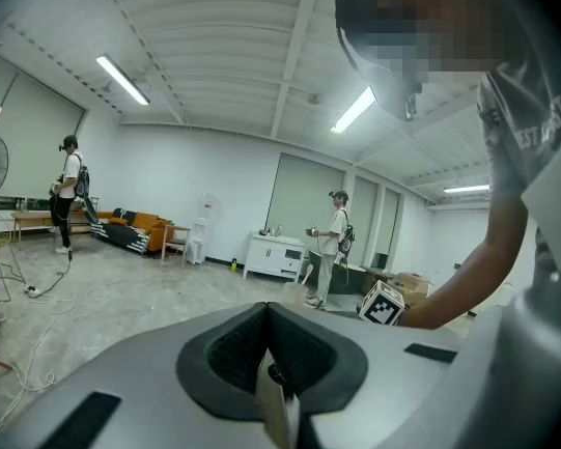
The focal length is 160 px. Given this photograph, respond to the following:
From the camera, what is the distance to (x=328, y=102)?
1.92m

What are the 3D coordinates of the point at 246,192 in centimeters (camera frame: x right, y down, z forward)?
(-70.1, -66.7, 311.6)

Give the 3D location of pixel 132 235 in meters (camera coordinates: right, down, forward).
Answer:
(-2.585, 0.203, 2.049)

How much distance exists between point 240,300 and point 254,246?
1.00 metres

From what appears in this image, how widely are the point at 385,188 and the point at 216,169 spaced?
13.555 feet

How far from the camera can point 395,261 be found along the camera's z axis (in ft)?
12.20

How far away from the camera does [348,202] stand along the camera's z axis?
352.7 centimetres

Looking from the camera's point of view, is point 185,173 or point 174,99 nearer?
point 174,99

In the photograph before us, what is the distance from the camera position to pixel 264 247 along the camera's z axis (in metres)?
2.67

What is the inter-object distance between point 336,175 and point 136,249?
173.17 inches

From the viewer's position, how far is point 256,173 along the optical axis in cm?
315.1

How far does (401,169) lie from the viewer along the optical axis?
10.489ft

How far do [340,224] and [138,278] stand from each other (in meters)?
2.78

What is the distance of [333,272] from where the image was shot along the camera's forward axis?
8.982ft

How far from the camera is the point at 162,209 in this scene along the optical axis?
2784 millimetres

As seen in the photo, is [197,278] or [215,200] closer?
[197,278]

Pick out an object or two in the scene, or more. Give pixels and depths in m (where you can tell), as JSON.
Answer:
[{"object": "backpack", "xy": [348, 234], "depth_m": 2.128}, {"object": "white cabinet", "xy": [276, 255], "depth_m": 2.720}, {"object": "strip light", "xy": [124, 79]}, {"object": "orange sofa", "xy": [136, 229], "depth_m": 2.180}]
